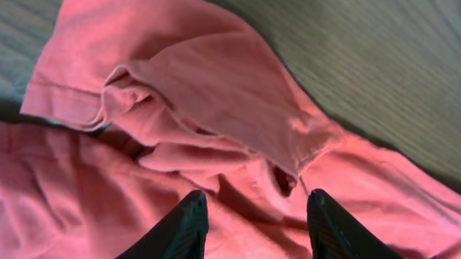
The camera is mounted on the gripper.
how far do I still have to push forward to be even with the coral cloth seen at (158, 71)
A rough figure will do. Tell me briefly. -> 89 millimetres more.
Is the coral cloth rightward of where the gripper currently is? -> no
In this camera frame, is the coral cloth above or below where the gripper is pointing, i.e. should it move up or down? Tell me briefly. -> Up.
